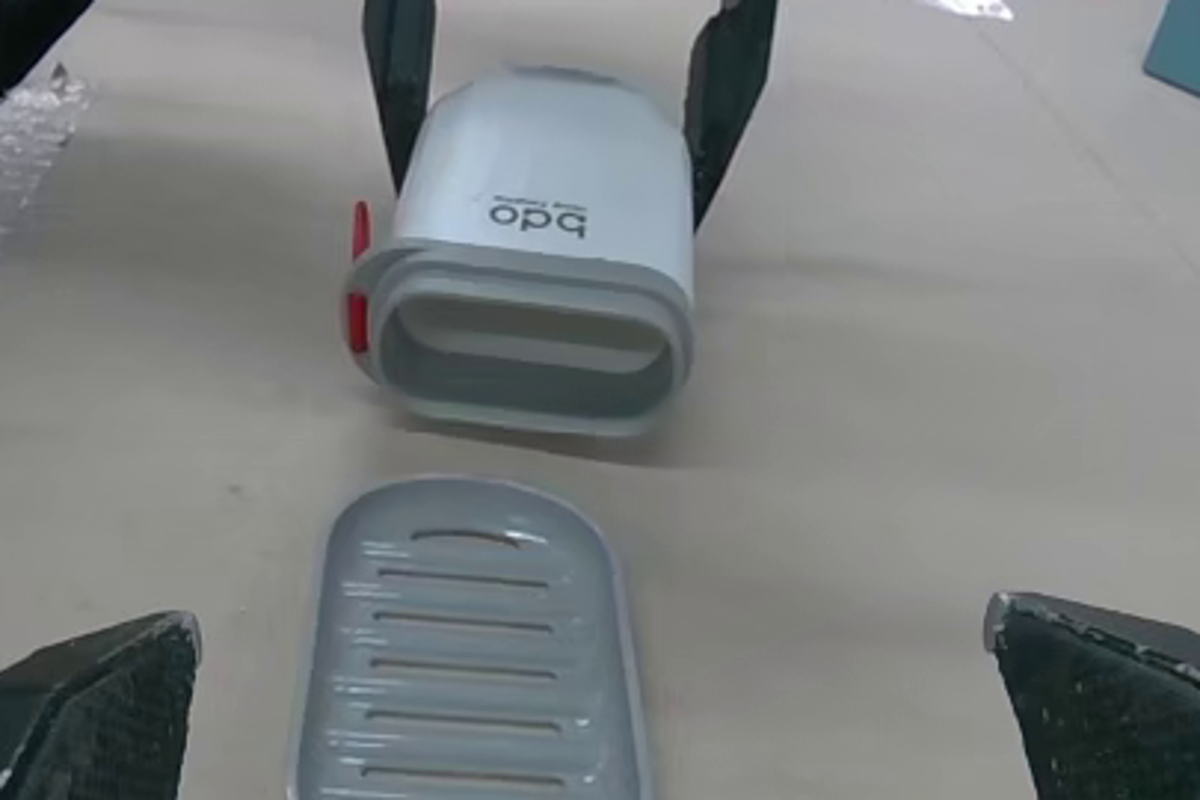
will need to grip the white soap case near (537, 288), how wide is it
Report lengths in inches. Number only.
2.5
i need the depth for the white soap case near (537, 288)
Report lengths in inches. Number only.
8.9
